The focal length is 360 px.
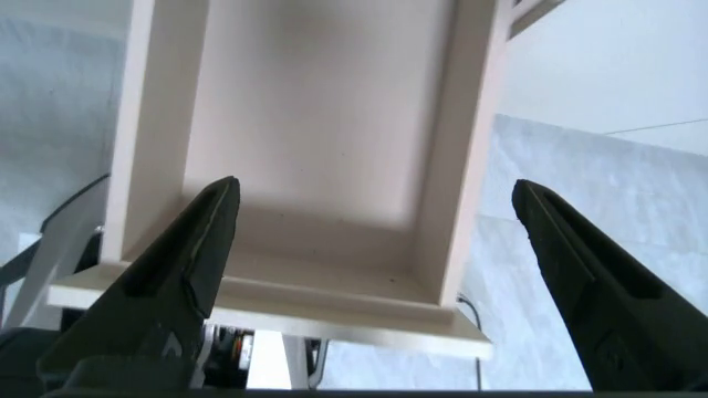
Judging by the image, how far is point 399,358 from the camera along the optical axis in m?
0.932

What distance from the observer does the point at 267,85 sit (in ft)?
1.609

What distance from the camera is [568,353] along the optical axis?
0.940 meters

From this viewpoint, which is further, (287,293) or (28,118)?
(28,118)

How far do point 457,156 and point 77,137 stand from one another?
855 millimetres

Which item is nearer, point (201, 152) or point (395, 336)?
point (395, 336)

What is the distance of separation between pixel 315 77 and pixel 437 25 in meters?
0.178

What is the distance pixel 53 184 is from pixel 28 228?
125 millimetres

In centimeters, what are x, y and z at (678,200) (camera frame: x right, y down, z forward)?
(86.0, 0.8, 94.2)

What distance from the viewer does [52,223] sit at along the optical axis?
0.612 metres

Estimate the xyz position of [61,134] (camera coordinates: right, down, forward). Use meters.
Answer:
(-0.656, -0.144, 0.814)

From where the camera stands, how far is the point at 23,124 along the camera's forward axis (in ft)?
2.645

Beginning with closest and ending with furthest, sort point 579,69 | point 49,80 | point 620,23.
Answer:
point 620,23 → point 579,69 → point 49,80

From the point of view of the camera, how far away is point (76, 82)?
0.808m

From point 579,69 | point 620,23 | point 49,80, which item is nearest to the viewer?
point 620,23

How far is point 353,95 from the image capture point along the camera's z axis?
497 mm

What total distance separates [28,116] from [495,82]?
97.6cm

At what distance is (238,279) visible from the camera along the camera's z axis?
1.201ft

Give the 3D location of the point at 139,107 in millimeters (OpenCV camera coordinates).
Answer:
(-210, -89, 358)

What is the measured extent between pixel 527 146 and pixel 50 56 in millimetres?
1122

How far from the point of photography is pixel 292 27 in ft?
1.573

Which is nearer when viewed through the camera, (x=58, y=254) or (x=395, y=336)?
(x=395, y=336)

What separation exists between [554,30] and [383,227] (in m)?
0.301
